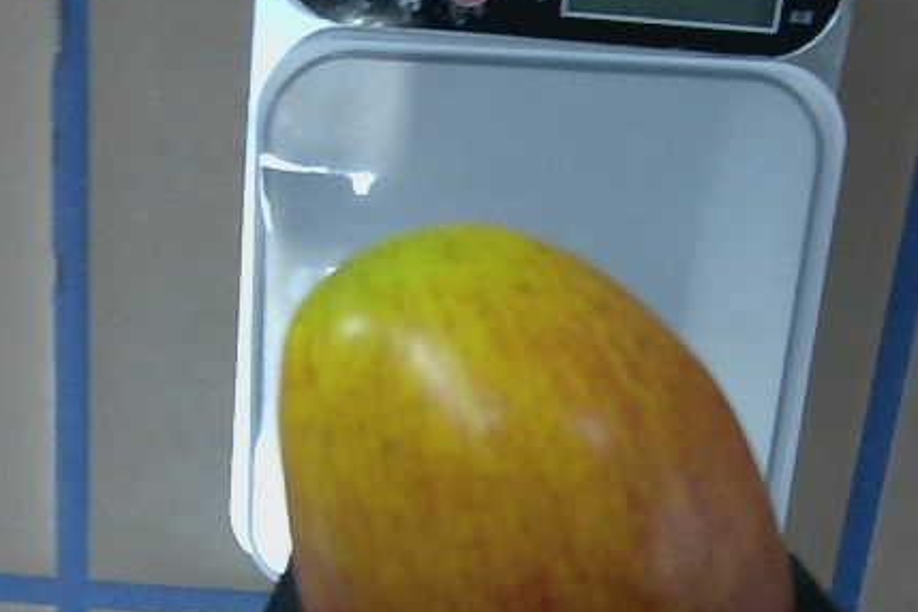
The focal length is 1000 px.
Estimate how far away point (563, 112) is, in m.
0.246
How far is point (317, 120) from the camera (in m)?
0.241
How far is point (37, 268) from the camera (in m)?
0.286
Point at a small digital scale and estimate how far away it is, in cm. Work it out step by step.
Pixel: (559, 28)
Edge pixels: (248, 182), (831, 217)
Size in the image = sqrt((831 - 248)**2 + (217 - 182)**2) = 584 px
Physical size ~ 14.8 cm
Depth = focal length * physical size / size in the image = 1000 * 14.8 / 584 = 25.3 cm
